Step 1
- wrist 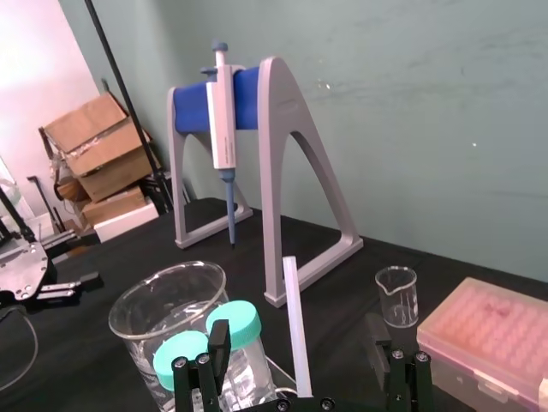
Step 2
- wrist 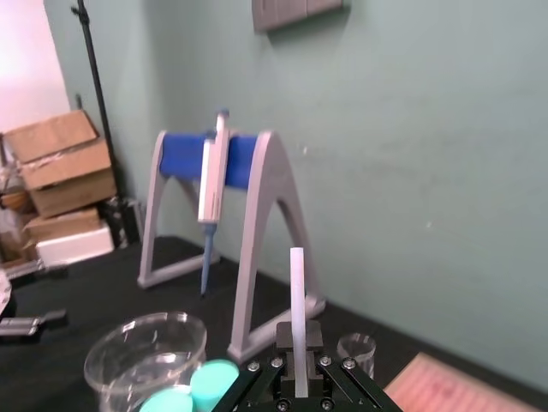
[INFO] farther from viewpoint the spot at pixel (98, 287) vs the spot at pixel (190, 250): The spot at pixel (190, 250).
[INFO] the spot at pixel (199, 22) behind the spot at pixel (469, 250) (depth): 16.3in.
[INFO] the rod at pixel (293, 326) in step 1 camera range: 6.6in.
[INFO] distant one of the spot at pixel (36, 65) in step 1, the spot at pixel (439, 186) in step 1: The spot at pixel (36, 65) in step 1.
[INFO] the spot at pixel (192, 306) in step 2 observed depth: 21.5in.
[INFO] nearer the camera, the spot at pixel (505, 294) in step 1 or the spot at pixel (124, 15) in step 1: The spot at pixel (505, 294) in step 1.
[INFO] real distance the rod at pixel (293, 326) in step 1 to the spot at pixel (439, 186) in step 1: 24.0in.
